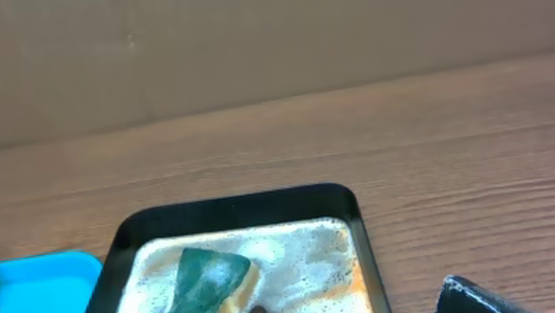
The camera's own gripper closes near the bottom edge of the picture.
The TCP must translate sideways to align with the black tray at (303,203), by 7.1 centimeters right.
The TCP must translate sideways to align with the teal tray at (41,283), by 14.6 centimeters left.
The black tray at (303,203) lies ahead of the gripper tips, along the gripper axis, by 23.7 centimeters.
